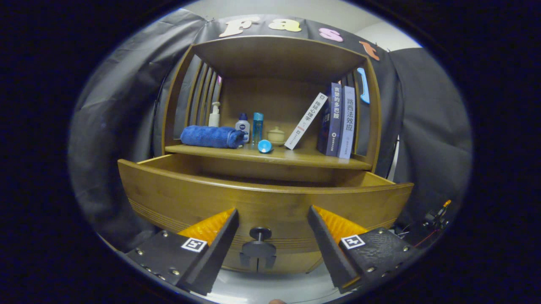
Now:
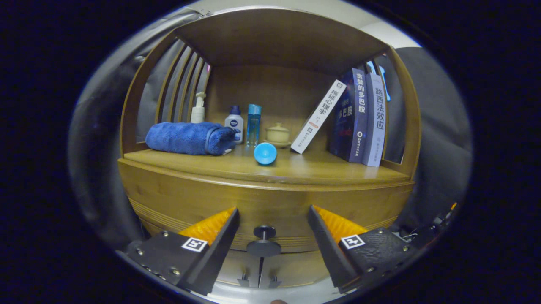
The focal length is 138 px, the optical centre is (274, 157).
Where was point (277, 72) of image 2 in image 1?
[276, 84]
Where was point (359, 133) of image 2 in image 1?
[333, 134]
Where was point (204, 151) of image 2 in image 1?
[226, 146]
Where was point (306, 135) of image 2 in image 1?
[295, 136]
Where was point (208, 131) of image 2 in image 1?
[228, 132]
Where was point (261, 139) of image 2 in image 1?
[263, 139]
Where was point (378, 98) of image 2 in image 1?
[349, 106]
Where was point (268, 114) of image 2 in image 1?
[269, 120]
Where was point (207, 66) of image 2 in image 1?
[219, 78]
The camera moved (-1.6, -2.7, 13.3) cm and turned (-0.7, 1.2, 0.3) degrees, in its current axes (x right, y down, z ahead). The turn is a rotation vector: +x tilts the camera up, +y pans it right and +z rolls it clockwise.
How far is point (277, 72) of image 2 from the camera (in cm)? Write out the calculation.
Same point in image 1: (276, 84)
Lens distortion: too large to triangulate
Depth by eye ≈ 44.7 cm
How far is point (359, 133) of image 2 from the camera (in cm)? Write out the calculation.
Same point in image 1: (333, 134)
Lens distortion: too large to triangulate
Depth by eye ≈ 26.0 cm
